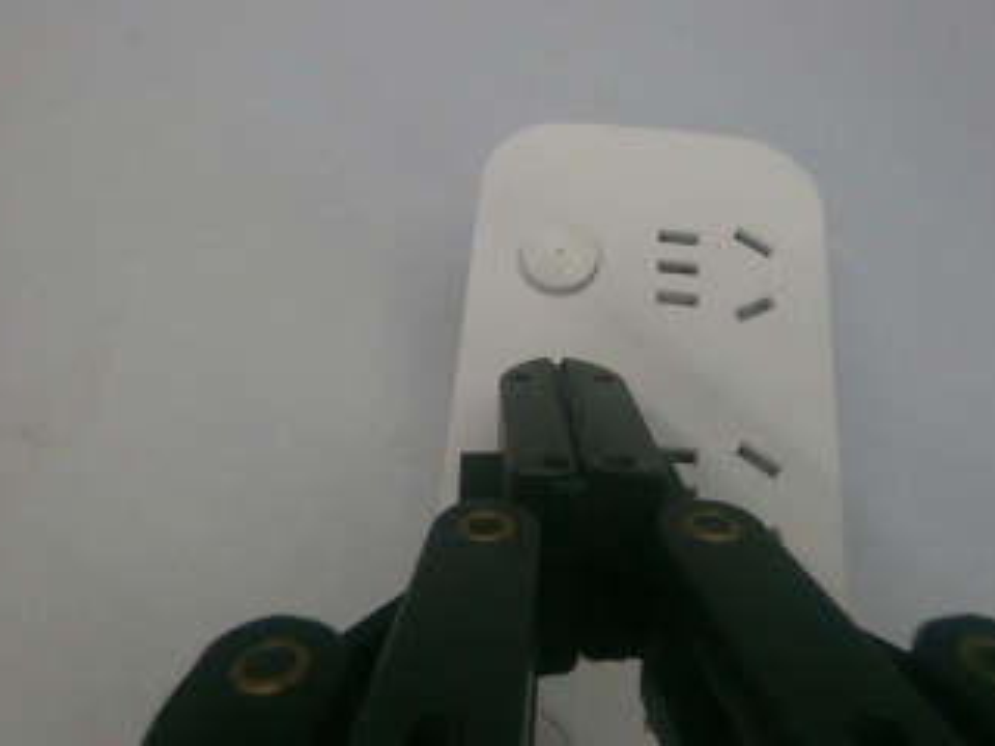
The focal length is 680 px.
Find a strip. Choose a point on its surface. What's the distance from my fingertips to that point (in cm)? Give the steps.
Where the fingertips would meet: pixel (533, 424), depth ~ 11.2 cm
Strip: pixel (648, 200), depth ~ 12.7 cm
Forward = object depth - fingertip depth = 12.7 - 11.2 = 1.5 cm
Right of the fingertips ~ 2.3 cm
Down from the fingertips ~ -4.1 cm
Distance = sqrt(forward**2 + right**2 + down**2) = sqrt(1.5**2 + 2.3**2 + (-4.1)**2) = 4.9 cm
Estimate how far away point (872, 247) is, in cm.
16.2
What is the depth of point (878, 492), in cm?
14.4
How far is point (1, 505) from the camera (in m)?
0.14
